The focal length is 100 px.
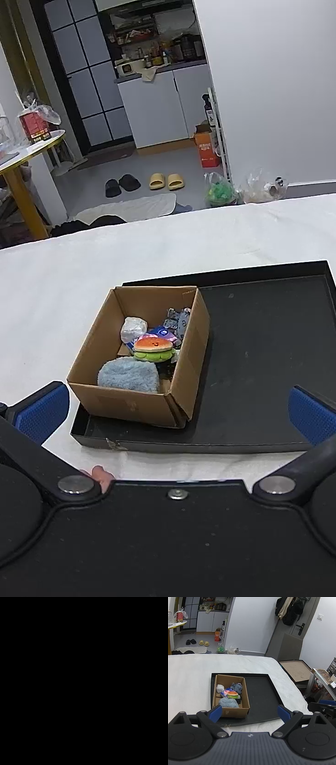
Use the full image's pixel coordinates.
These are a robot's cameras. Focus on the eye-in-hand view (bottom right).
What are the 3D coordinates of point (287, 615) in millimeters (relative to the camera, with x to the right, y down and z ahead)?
(572, -1059, 1208)

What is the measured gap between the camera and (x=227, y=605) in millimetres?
2143

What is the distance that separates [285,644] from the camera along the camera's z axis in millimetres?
1031

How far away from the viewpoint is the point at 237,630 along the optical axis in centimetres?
154.8

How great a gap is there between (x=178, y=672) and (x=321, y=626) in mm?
1560

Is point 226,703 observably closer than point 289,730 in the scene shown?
No

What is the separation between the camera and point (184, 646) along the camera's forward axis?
163.4 cm

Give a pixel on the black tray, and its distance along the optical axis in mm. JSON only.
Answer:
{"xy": [261, 695], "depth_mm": 595}

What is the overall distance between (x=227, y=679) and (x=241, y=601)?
1459mm

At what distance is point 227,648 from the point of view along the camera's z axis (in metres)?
1.662

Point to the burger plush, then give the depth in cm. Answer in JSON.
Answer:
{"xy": [232, 695], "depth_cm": 44.1}

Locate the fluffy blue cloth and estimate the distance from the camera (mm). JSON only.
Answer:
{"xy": [228, 703], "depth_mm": 386}

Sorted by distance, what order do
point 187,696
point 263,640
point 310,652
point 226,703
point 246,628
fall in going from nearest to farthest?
point 226,703
point 187,696
point 310,652
point 246,628
point 263,640

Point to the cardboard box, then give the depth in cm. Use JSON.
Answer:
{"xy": [243, 696], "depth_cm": 48.4}

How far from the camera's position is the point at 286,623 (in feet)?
4.327

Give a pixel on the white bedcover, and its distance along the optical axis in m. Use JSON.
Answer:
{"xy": [180, 681], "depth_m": 0.491}

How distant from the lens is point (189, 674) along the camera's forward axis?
1.821 ft

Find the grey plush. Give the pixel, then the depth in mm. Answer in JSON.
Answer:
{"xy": [237, 686], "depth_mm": 523}

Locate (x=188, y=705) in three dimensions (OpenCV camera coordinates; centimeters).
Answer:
(-32.6, 12.3, 40.2)

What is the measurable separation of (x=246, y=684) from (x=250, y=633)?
1.392 metres

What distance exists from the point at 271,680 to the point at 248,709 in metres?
0.409

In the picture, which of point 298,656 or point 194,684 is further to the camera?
point 298,656

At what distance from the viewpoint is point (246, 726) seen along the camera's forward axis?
422 millimetres
